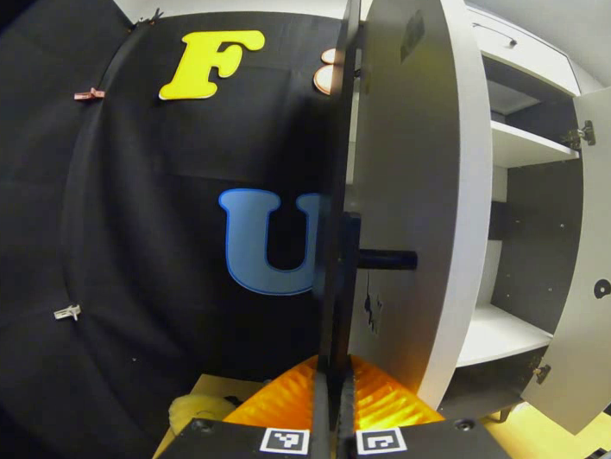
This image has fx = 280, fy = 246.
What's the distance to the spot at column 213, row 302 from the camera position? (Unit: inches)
24.4 in
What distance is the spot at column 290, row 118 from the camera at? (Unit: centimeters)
59.4 cm
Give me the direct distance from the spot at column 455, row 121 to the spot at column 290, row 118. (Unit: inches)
22.4 in
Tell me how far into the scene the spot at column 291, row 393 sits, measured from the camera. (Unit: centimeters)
9.1 cm
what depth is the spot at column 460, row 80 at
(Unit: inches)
3.2 in
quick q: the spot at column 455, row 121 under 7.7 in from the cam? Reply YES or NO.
YES
